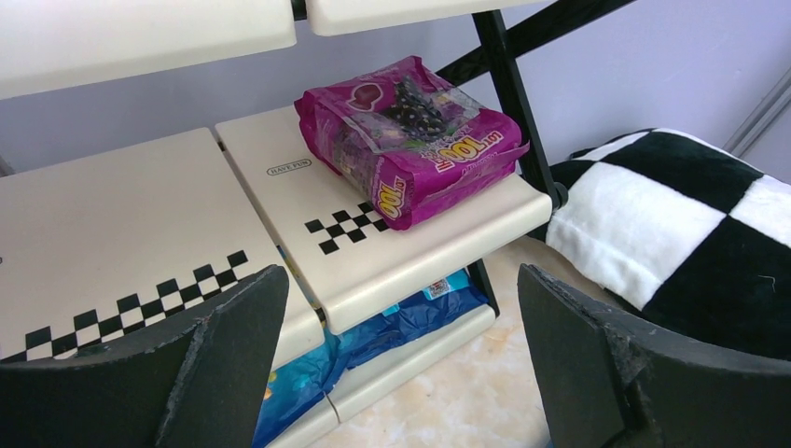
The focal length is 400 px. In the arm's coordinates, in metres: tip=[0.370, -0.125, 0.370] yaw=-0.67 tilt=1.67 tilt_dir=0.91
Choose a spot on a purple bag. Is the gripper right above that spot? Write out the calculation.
Purple bag: pixel (402, 134)
Where the gripper would land: (382, 407)
Offset right in the picture: about 0.005 m
Offset up in the picture: about 0.190 m
Picture right, in the arm's axes = (cos(yaw), sin(yaw)) = (cos(-0.67), sin(-0.67)) = (0.784, -0.621)
Picture up, in the arm's axes = (-sin(yaw), cos(yaw)) = (0.621, 0.784)
Move = offset right * picture right + offset up * picture up = 0.005 * (0.784, -0.621) + 0.190 * (0.621, 0.784) = (0.122, 0.146) m
Goal = tip + move = (0.370, -0.125) + (0.122, 0.146) = (0.492, 0.021) m
Distance to move = sqrt(0.122^2 + 0.146^2) = 0.190 m
Lined up (within 0.02 m)? 0.190 >= 0.02, so no
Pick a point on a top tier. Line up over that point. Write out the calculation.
Top tier: pixel (75, 42)
Where the gripper would land: (382, 407)
Offset right in the picture: about -0.087 m
Offset up in the picture: about 0.007 m
Picture right, in the arm's axes = (cos(yaw), sin(yaw)) = (cos(-0.67), sin(-0.67)) = (0.784, -0.621)
Picture up, in the arm's axes = (-sin(yaw), cos(yaw)) = (0.621, 0.784)
Move = offset right * picture right + offset up * picture up = -0.087 * (0.784, -0.621) + 0.007 * (0.621, 0.784) = (-0.064, 0.060) m
Goal = tip + move = (0.370, -0.125) + (-0.064, 0.060) = (0.306, -0.065) m
Distance to move = sqrt((-0.064)^2 + 0.060^2) = 0.088 m
Lined up already (within 0.02 m)? 0.088 >= 0.02, so no
